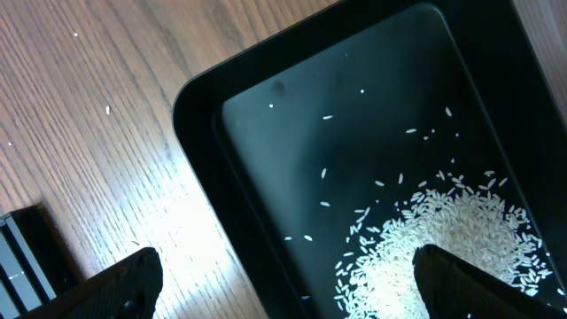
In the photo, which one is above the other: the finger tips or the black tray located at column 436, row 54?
The black tray located at column 436, row 54
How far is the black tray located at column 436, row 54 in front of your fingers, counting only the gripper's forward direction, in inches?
4.8 in
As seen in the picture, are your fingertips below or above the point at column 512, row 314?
Above
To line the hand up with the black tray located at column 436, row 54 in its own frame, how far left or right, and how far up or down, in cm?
Right by 9.6 cm, up by 5.3 cm
